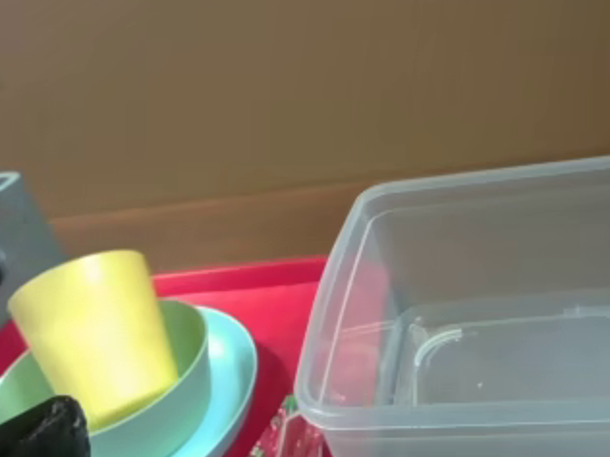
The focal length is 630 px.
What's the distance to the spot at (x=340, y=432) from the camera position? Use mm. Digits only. 220
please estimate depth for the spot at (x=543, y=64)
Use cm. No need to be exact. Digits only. 53
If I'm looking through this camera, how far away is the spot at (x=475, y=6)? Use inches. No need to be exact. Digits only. 20
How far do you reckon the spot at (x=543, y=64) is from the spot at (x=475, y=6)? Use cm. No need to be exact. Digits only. 8
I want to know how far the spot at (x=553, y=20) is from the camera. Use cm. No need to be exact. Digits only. 51
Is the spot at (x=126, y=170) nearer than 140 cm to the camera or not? yep
